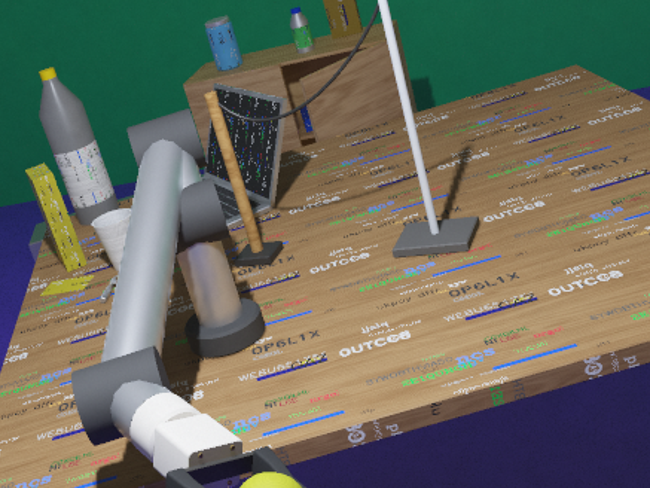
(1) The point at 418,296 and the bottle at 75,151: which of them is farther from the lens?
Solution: the bottle at 75,151
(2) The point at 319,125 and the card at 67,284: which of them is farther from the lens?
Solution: the point at 319,125
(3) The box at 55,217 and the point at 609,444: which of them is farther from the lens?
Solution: the point at 609,444
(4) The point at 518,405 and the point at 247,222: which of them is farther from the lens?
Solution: the point at 518,405
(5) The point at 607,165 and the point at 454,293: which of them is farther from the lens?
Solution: the point at 607,165
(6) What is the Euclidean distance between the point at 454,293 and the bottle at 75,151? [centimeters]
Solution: 90 cm
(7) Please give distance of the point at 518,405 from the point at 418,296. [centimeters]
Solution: 111 cm
